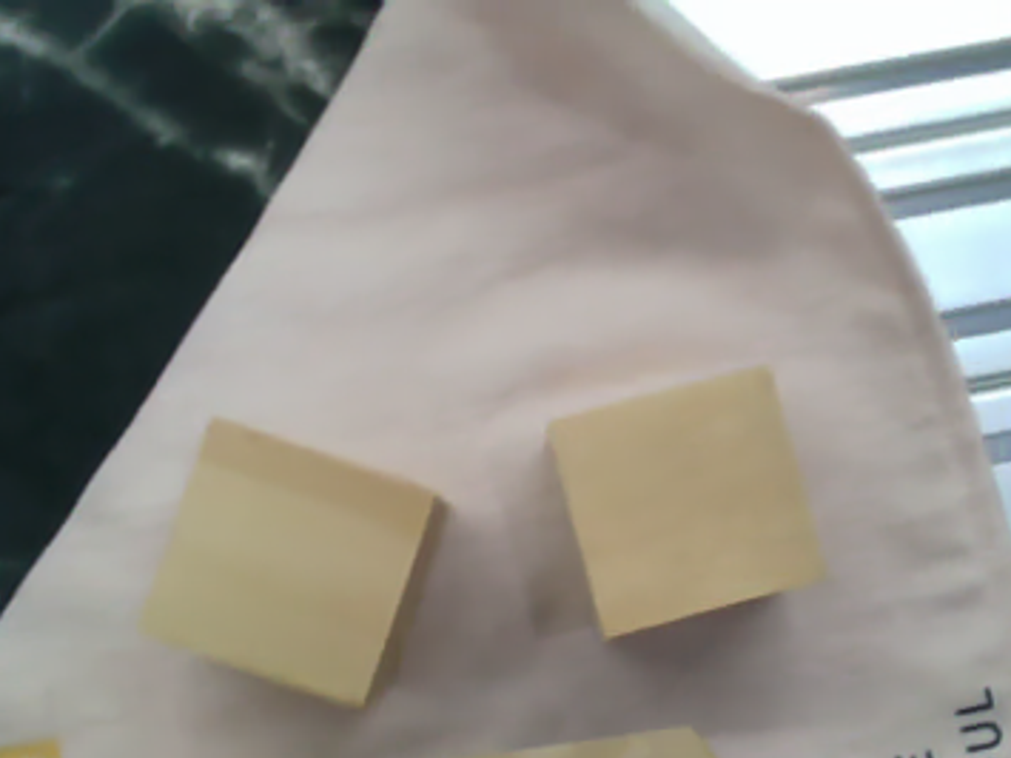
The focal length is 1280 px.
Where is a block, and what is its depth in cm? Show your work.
Position in the image: (687, 508)
Endpoints: (576, 530), (796, 470)
Span in pixels = √((796 - 576)² + (530 - 470)²) = 228 px
True span ≈ 5.9 cm
Distance = focal length × true span / span in pixels = 1280 × 5.9 / 228 = 33.1 cm
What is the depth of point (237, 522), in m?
0.324
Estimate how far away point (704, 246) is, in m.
0.390
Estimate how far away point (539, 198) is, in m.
0.390
